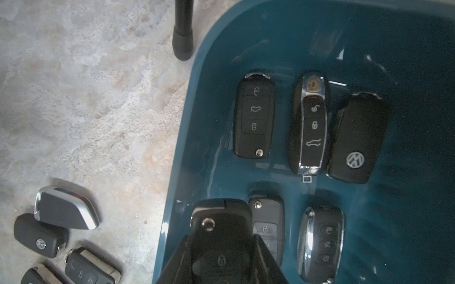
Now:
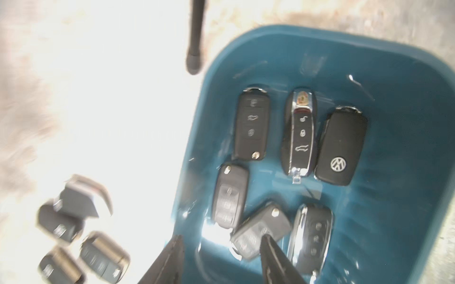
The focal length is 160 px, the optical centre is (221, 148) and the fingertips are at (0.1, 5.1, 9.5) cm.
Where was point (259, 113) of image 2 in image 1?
[263, 103]
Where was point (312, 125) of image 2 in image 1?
[325, 115]
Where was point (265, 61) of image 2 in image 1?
[269, 40]
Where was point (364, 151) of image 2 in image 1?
[385, 144]
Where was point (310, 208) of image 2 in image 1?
[318, 211]
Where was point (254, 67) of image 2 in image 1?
[255, 47]
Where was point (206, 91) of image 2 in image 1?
[197, 76]
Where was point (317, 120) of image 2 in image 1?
[330, 109]
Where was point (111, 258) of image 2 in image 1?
[102, 269]
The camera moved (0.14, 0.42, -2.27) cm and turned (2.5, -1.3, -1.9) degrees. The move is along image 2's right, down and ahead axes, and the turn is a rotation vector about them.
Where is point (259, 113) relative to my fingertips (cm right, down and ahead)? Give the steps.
Same point in image 1: (263, 103)
Lens distortion: small
With the camera's turn undone = (263, 103) rotated by (-2.5, 1.3, 1.9) degrees = (268, 112)
Disparity in x = 268 - 259 = 9 px, too small to triangulate
Estimated depth ≈ 15.8 cm
Right of the camera ≈ 3.8 cm
Down from the camera ≈ -3.2 cm
From the fingertips = (right, down, depth) - fingertips = (3.8, -3.2, 15.8) - (0.1, 5.1, 9.5) = (3.7, -8.3, 6.3) cm
If I closed now, would that point be between the fingertips? no
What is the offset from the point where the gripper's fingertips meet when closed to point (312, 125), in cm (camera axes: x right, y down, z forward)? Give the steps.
Same point in image 1: (325, 115)
Lens distortion: small
With the camera's turn undone = (325, 115) rotated by (-2.5, 1.3, 1.9) degrees = (330, 125)
Disparity in x = 330 - 312 = 18 px
Pixels from centre = 330 - 221 = 109 px
Depth = (focal length * move right - pixels from centre * move ahead) / disparity = (160 * 0.14 - 109 * (-2.27)) / 18 = (22.4 - (-247.43)) / 18 = 269.83 / 18 = 15.0 cm
Right of the camera = (x - centre x) * depth / focal length = (312 - 221) * 15.0 / 160 = 8.5 cm
Down from the camera = (y - centre y) * depth / focal length = (125 - 148) * 15.0 / 160 = -2.2 cm
From the fingertips = (right, down, depth) - fingertips = (8.5, -2.2, 15.0) - (0.1, 5.1, 9.5) = (8.4, -7.3, 5.5) cm
If I closed now, would that point be between the fingertips? no
